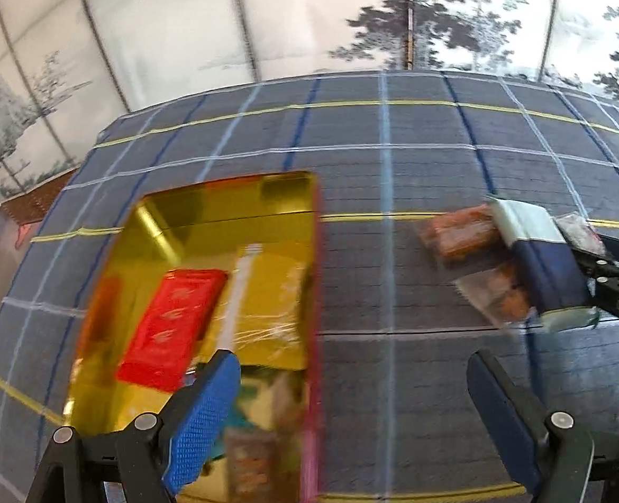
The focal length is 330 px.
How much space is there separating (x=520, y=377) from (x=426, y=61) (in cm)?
93.9

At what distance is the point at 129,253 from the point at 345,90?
363 mm

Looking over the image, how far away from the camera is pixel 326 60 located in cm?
86.9

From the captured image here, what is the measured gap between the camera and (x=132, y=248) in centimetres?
26.0

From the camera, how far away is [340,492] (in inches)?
5.90

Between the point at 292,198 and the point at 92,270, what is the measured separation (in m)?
0.23

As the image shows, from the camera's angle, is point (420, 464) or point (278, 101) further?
point (278, 101)

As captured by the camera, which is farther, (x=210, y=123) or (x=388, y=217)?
(x=210, y=123)

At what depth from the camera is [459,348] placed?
0.19 meters

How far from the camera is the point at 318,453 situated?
167 millimetres

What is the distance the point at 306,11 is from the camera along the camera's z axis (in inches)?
29.47

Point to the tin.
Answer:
(313, 329)

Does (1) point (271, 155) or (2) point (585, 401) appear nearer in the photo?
(2) point (585, 401)

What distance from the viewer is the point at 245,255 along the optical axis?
24.4 cm

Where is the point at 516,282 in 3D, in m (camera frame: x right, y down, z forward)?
(0.139, 0.020, 0.187)

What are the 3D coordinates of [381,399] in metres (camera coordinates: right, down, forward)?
(0.042, 0.090, 0.181)

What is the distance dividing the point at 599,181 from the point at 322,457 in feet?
1.30

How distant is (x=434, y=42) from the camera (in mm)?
759
